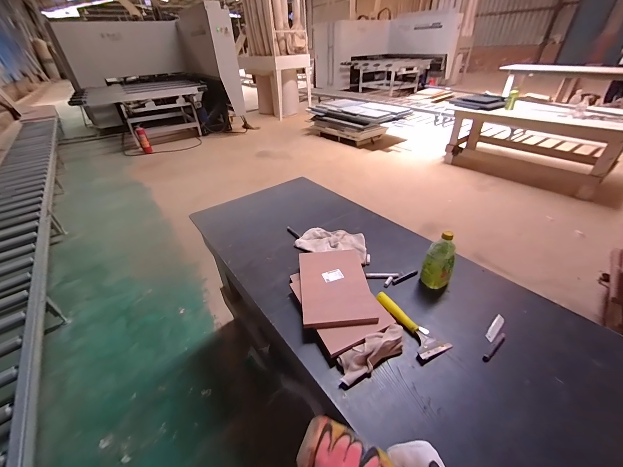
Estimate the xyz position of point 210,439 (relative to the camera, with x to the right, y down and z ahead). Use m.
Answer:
(-0.455, 0.928, 1.198)

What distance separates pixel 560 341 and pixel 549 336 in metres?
0.02

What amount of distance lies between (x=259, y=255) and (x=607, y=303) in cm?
210.3

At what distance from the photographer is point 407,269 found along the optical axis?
94.2 centimetres

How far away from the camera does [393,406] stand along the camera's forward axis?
57.9 centimetres

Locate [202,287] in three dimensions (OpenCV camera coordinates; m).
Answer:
(-0.799, 0.399, 1.959)

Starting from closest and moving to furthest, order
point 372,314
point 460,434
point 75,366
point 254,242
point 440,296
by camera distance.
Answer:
point 460,434, point 372,314, point 440,296, point 254,242, point 75,366

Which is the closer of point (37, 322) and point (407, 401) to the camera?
point (407, 401)

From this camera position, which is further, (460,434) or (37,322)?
(37,322)

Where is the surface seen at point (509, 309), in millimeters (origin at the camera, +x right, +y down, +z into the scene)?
(569, 220, 766)

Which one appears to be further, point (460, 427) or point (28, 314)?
point (28, 314)

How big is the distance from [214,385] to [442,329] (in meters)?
1.20

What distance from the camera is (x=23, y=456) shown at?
3.044ft

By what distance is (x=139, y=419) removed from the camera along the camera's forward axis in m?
1.28

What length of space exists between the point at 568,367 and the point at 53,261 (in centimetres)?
307.2

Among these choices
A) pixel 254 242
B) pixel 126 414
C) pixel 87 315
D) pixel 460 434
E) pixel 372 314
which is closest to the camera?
pixel 460 434

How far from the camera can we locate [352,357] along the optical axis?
645mm

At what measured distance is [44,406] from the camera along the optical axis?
4.154ft

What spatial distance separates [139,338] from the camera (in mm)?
1643

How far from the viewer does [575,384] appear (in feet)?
2.00

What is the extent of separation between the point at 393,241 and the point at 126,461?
4.856ft

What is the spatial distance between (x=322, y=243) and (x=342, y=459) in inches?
28.45

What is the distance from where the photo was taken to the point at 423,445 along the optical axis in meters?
0.46
